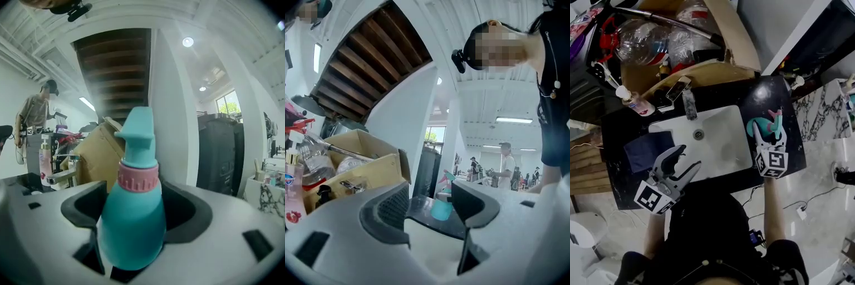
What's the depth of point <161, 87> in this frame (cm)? 107.7
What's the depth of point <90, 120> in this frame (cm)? 315.4
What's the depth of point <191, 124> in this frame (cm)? 55.0
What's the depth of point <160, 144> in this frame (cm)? 125.2
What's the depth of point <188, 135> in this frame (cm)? 55.2
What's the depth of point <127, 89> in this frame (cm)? 158.1
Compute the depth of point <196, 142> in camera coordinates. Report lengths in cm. 54.6
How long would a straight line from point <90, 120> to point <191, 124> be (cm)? 375.8
